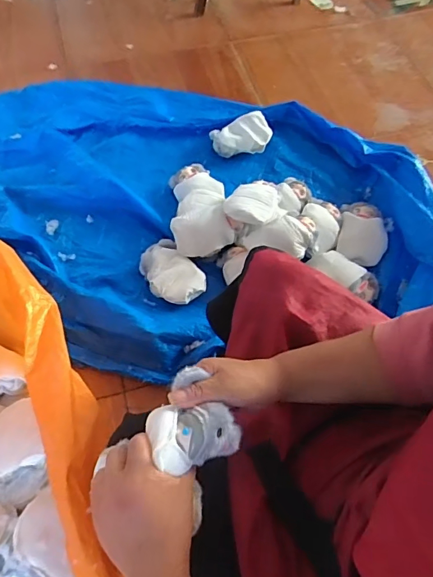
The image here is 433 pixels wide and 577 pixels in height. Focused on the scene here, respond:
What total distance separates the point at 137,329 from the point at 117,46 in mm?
1119

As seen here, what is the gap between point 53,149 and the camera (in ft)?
4.18

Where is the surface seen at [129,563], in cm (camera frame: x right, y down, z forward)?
(-7.1, 22.5, 36.1)

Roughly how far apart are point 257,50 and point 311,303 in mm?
1357

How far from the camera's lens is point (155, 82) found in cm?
158.7

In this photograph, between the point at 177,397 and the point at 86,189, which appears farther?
the point at 86,189

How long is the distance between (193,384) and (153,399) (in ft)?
1.71

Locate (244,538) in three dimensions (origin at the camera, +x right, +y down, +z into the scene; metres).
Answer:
(0.028, 0.256, 0.451)

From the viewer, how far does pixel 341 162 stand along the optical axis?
4.296 ft

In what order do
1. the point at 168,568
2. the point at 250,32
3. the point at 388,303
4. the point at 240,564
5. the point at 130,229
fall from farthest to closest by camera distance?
the point at 250,32 → the point at 130,229 → the point at 388,303 → the point at 240,564 → the point at 168,568

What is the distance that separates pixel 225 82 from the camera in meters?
1.56

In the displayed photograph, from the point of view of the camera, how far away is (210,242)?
42.64 inches

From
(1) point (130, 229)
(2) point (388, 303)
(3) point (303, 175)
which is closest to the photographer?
(2) point (388, 303)

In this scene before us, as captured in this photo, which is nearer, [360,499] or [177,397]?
[360,499]

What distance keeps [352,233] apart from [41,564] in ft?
3.15

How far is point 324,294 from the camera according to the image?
0.56 meters

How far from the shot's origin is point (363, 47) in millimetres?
1602

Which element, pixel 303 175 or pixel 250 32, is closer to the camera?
pixel 303 175

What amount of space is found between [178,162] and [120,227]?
0.886 ft

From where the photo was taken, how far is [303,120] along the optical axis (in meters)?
1.32

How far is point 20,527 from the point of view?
66.4 cm

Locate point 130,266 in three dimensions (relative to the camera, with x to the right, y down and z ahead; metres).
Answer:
(-0.218, -0.055, 1.124)

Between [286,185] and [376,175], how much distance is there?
258mm
